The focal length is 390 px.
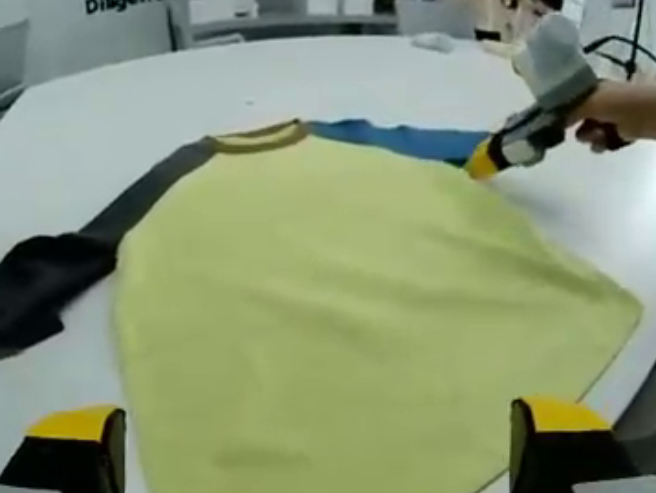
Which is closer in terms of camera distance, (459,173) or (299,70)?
(459,173)

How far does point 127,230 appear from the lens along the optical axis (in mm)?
296

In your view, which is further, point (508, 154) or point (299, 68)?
point (299, 68)

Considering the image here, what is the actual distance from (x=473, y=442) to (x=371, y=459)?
5.6 cm

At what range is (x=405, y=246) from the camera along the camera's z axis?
301 millimetres

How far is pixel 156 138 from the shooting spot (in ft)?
1.484

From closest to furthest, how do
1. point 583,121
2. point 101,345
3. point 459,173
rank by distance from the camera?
1. point 101,345
2. point 583,121
3. point 459,173

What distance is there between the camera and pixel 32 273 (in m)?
0.225

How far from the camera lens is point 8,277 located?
8.59 inches

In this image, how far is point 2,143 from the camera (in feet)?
1.525

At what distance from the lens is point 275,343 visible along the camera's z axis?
0.225 metres

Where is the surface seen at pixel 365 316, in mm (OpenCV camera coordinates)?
(24, 44, 245)

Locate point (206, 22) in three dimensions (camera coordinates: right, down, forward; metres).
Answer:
(-0.642, -1.201, 1.768)

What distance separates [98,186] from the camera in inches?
14.08

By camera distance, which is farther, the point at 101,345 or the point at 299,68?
the point at 299,68

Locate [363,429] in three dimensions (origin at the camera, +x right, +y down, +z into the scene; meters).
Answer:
(0.019, 0.094, 0.184)

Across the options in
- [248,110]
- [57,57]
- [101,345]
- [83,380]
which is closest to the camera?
[83,380]

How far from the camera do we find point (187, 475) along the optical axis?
0.156 meters

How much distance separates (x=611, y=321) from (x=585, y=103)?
0.187 m

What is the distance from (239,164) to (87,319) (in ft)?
0.750

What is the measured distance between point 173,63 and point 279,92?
1.338 feet

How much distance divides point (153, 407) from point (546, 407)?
0.612 ft

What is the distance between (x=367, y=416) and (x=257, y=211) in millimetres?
198
